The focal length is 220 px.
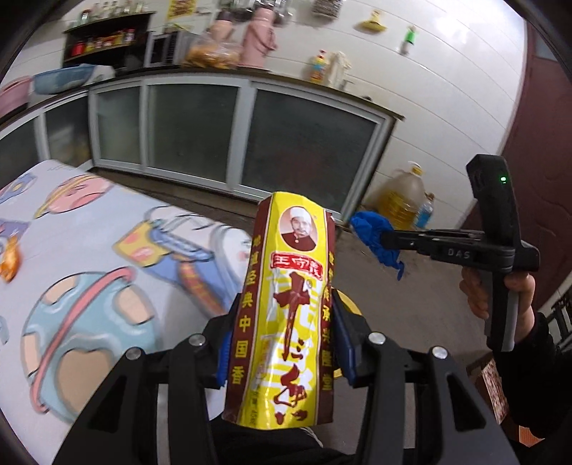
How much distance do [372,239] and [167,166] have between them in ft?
3.91

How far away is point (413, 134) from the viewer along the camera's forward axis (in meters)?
1.20

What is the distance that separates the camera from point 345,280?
3.307 ft

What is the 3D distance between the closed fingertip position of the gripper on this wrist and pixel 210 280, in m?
0.12

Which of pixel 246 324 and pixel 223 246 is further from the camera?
pixel 223 246

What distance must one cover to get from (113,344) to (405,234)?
0.29m

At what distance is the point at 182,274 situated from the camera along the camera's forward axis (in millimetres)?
202

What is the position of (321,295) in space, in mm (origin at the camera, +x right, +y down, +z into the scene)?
(16, 23, 94)

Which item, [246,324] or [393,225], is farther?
[393,225]

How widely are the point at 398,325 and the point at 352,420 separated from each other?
0.49 meters

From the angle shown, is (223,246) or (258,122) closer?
(223,246)

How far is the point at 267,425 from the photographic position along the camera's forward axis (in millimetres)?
57

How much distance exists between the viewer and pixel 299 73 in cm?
109.1

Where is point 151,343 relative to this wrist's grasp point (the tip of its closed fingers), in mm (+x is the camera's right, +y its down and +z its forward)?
(-110, 46, 11)

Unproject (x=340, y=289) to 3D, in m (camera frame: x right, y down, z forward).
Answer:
(0.248, 0.208, 0.962)

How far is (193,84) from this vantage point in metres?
0.74

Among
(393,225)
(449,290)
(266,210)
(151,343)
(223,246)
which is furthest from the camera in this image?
(393,225)

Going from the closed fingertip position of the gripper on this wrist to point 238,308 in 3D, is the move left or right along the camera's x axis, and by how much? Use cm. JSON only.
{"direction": "left", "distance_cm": 2.1}

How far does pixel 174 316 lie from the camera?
170mm

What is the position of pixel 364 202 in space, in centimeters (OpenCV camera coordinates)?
(60.8, -32.3, 161.3)

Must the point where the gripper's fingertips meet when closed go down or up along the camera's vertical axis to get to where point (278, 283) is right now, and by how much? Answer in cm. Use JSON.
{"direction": "up", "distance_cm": 1.9}

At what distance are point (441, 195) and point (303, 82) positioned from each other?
4.620ft

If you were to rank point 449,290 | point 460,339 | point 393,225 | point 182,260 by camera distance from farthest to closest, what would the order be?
1. point 393,225
2. point 449,290
3. point 460,339
4. point 182,260

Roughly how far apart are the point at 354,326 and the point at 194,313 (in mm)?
154

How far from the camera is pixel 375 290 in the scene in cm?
100.0

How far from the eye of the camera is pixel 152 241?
0.22 m

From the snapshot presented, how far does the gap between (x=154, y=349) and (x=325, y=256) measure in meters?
0.15
